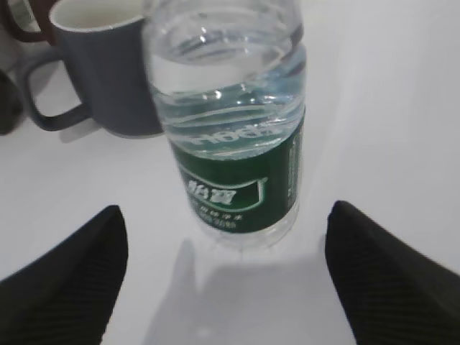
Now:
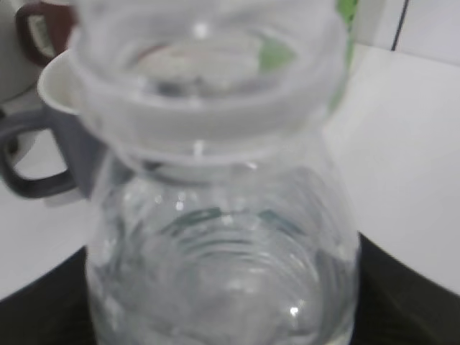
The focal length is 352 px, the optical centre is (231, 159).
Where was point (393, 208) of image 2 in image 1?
[322, 85]
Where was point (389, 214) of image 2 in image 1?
[320, 89]
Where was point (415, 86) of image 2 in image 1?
[328, 12]
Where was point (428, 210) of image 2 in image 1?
[345, 81]
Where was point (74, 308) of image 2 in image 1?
on the gripper
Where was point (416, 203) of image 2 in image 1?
[336, 79]
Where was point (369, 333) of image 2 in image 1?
on the gripper
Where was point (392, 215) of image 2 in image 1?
[321, 89]
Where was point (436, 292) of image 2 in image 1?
on the gripper
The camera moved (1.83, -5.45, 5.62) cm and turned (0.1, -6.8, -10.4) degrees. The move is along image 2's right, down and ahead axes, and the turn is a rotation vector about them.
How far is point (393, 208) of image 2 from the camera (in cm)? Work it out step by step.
In image 1: (322, 85)
Lens distortion: small
Without the rotation = (322, 85) rotated by (-0.1, 6.8, 10.4) degrees = (380, 105)
Shift in y = 105 − 208 = -103 px
Pixels from centre = 105 − 159 = -54 px
Depth = (focal length × move down − pixels from centre × move ahead) / shift = (352 × (-5.45) − (-54) × 5.62) / (-103) = (-1918.4 − (-303.48)) / (-103) = -1614.92 / (-103) = 15.7 cm
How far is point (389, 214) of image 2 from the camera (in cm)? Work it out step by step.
In image 1: (320, 89)
Lens distortion: small
Without the rotation = (320, 89) rotated by (-0.1, 6.8, 10.4) degrees = (378, 109)
Shift in y = 109 − 214 = -105 px
Pixels from centre = 109 − 159 = -50 px
Depth = (focal length × move down − pixels from centre × move ahead) / shift = (352 × (-5.45) − (-50) × 5.62) / (-105) = (-1918.4 − (-281)) / (-105) = -1637.4 / (-105) = 15.6 cm
